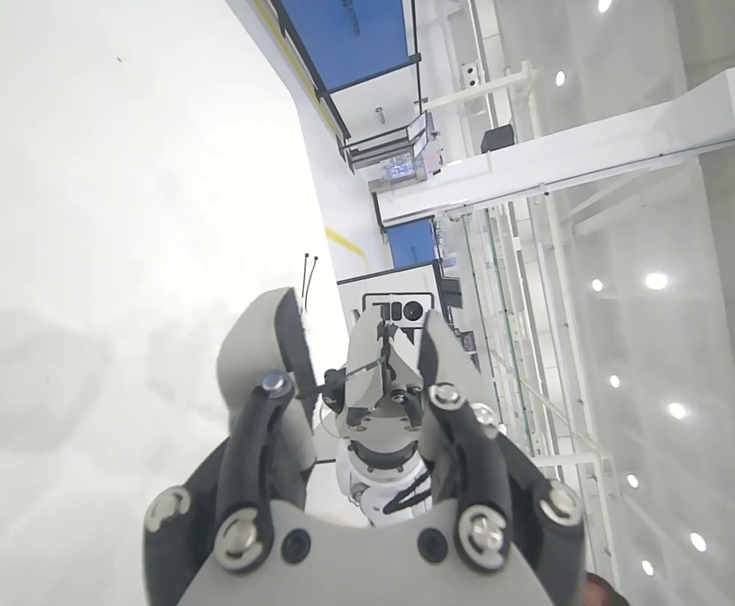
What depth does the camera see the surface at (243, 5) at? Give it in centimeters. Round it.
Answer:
159 centimeters
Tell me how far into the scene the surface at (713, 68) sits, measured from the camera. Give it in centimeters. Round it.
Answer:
266 centimeters
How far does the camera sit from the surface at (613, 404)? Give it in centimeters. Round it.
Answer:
374 centimeters
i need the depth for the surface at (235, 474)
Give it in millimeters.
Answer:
70 millimeters
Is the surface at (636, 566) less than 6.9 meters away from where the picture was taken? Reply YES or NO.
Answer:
YES
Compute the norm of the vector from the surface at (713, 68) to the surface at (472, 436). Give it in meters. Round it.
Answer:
4.26 meters
